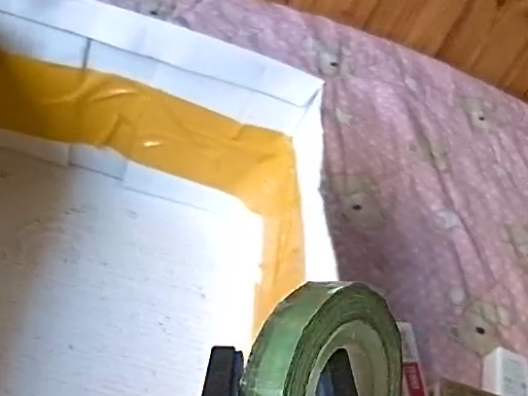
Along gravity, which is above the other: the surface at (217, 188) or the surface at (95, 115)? The surface at (95, 115)
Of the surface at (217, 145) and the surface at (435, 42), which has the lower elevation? The surface at (435, 42)
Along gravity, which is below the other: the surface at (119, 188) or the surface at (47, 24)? The surface at (119, 188)
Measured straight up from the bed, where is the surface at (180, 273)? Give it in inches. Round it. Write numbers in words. Zero inches
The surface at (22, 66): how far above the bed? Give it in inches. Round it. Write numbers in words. Three inches
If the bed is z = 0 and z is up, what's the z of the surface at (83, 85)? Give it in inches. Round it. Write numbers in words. Three inches
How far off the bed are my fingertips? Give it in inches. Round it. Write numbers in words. Seven inches
